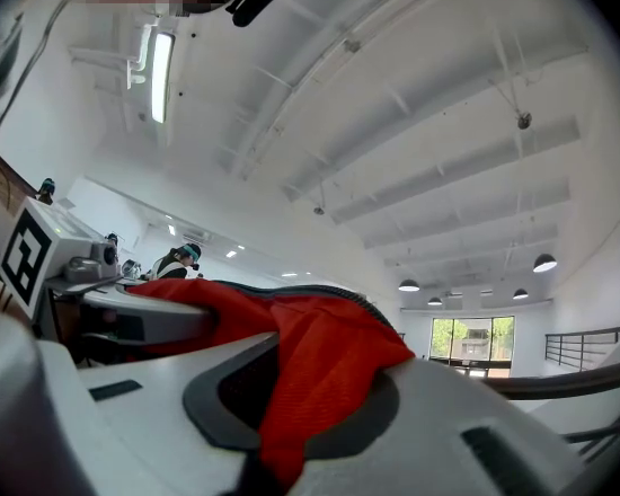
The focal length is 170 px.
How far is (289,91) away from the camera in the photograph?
62.73 inches

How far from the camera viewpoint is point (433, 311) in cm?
598.8

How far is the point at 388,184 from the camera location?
317.0 centimetres

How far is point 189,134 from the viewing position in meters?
2.213

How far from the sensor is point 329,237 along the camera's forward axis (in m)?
4.525

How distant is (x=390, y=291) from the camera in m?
6.232

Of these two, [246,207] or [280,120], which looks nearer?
[280,120]

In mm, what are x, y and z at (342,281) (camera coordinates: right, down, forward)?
(915, 938, 4767)

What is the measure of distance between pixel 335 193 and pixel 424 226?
249.5cm

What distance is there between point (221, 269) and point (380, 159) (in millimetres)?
7561

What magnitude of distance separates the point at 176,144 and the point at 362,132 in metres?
3.247

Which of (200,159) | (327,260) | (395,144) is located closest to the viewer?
(395,144)

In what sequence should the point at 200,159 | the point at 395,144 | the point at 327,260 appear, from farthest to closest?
1. the point at 327,260
2. the point at 200,159
3. the point at 395,144

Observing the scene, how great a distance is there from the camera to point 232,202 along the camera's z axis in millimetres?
3123

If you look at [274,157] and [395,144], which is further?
[274,157]

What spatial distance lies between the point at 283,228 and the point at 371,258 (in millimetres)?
3268

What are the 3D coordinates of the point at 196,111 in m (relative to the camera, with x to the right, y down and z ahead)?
(-1.641, -2.072, 1.816)

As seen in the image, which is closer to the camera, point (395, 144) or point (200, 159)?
point (395, 144)

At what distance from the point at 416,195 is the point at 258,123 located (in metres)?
3.157

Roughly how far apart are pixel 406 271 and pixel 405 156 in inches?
177.86

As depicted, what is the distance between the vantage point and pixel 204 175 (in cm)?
279.4

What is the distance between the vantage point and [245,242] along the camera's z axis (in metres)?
3.266

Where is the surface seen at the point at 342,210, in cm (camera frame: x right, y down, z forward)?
(82.2, -95.8, 427.6)
